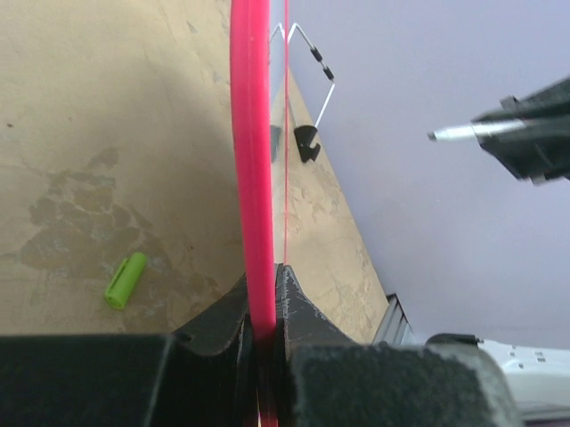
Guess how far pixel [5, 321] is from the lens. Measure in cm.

17.5

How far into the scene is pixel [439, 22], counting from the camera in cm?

65.8

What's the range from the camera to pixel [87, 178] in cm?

24.4

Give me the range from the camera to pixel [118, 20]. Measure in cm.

33.4

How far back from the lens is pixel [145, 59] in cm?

34.8

